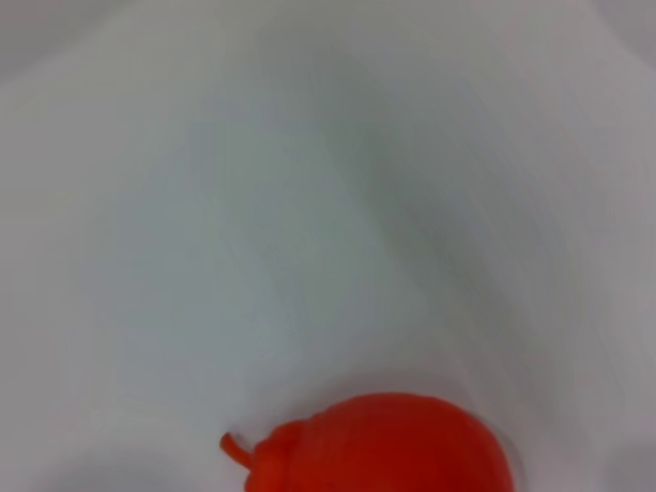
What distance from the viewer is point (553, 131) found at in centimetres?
27.3

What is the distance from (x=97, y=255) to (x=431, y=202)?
14.3cm

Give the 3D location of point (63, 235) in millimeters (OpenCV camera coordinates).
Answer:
(-112, -4, 277)

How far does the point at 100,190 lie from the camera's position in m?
0.278

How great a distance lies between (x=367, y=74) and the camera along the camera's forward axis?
281mm

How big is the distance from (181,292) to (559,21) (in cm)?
19.8

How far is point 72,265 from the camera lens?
0.907 feet

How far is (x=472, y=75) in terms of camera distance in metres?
0.278

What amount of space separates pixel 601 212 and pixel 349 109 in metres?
0.113

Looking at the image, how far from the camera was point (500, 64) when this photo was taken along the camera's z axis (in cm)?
27.8

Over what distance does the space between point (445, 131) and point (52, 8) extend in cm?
18.5

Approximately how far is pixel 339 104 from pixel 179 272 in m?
0.099

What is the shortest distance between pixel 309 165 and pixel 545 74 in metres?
0.107

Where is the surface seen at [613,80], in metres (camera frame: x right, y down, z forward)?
(0.121, -0.070, 0.276)

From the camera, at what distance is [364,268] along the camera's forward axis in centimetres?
27.4

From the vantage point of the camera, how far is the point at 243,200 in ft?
0.906

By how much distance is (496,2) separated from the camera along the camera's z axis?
0.921 ft

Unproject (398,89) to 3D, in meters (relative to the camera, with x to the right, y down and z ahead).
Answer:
(0.030, -0.068, 0.280)
